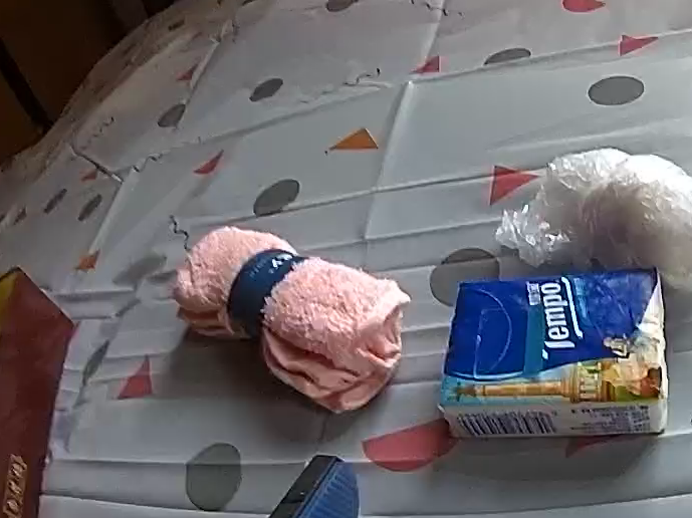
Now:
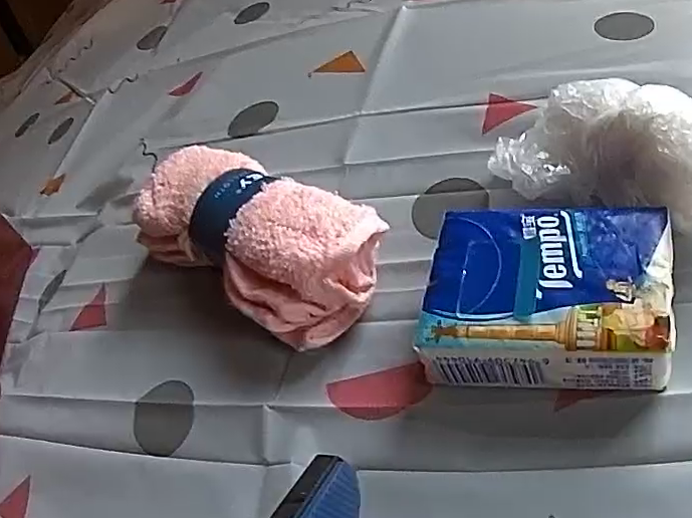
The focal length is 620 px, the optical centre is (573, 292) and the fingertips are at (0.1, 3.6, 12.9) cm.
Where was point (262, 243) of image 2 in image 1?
[296, 319]
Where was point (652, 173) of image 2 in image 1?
[642, 237]
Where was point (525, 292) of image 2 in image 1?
[533, 353]
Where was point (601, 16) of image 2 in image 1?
[594, 82]
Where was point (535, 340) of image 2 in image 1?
[544, 395]
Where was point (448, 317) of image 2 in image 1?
[467, 378]
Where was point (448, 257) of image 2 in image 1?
[464, 325]
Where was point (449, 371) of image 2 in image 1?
[470, 426]
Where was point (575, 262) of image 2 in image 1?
[576, 324]
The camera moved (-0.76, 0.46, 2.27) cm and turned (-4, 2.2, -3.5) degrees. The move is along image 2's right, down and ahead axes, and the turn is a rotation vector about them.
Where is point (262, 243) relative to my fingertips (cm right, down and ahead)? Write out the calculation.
Match in image 1: (296, 319)
Lens distortion: too large to triangulate
Depth by eye: about 18.5 cm
Right of the camera: about -10.2 cm
Down from the camera: about -1.6 cm
Offset = (right, down, depth) - fingertips = (-10.2, -1.6, 18.5) - (0.1, 3.6, 12.9) = (-10.3, -5.2, 5.6) cm
Between the fingers? no
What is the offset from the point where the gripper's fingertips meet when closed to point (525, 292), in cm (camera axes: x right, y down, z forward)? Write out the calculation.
Match in image 1: (533, 353)
Lens distortion: small
With the camera's turn undone = (533, 353) rotated by (4, -2.2, 3.5) degrees = (507, 306)
Shift in x = 507 - 525 = -18 px
Pixels from centre = 507 - 573 = -66 px
Depth = (focal length * move right - pixels from centre * move ahead) / shift = (620 * (-0.76) - (-66) * 2.27) / (-18) = (-471.2 - (-149.82)) / (-18) = -321.38 / (-18) = 17.9 cm
Right of the camera = (x - centre x) * depth / focal length = (525 - 573) * 17.9 / 620 = -1.4 cm
Down from the camera = (y - centre y) * depth / focal length = (292 - 292) * 17.9 / 620 = 0.0 cm
Offset = (right, down, depth) - fingertips = (-1.4, 0.0, 17.9) - (0.1, 3.6, 12.9) = (-1.5, -3.6, 5.0) cm
Between the fingers? no
